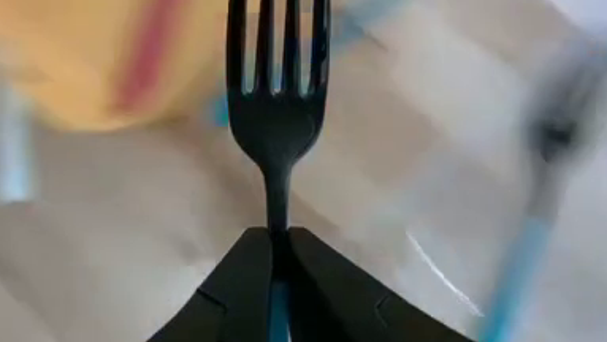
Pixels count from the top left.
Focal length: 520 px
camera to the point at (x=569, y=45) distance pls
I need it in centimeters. 27.7 cm
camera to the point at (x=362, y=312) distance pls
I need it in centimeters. 7.2 cm
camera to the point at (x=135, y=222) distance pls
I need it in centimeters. 26.6 cm
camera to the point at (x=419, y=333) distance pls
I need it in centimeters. 6.7 cm
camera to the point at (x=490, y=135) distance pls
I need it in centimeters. 27.3 cm
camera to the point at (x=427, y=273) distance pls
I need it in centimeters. 26.8 cm
